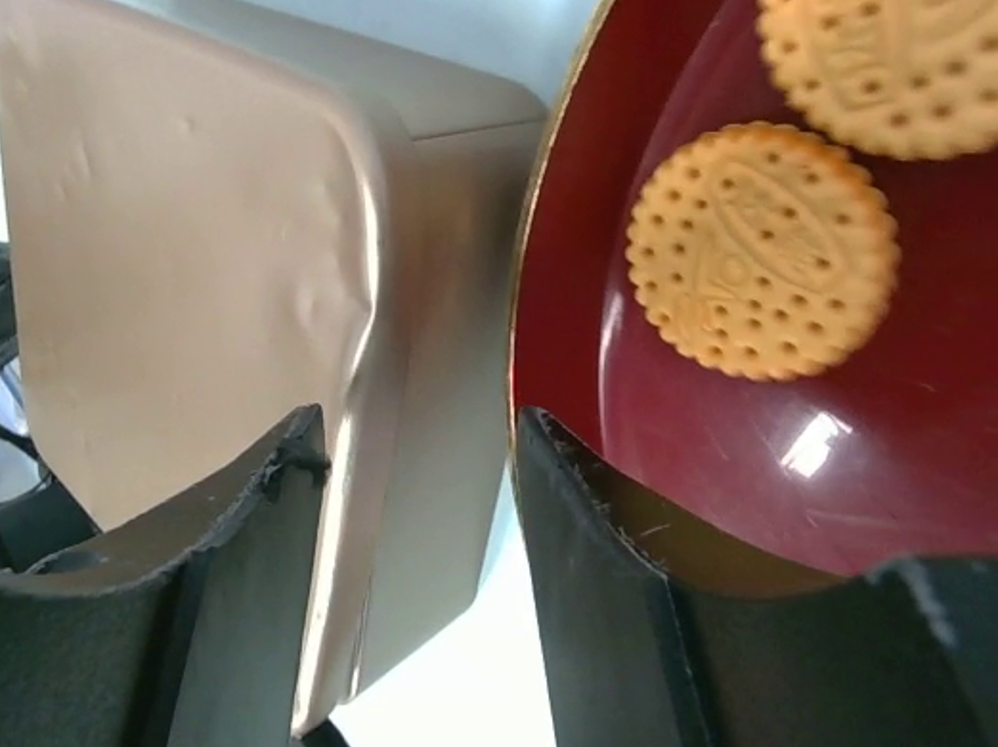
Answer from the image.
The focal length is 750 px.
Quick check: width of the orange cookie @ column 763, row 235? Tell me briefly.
Something like 4.8 cm.
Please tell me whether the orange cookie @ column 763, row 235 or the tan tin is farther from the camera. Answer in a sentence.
That would be the tan tin.
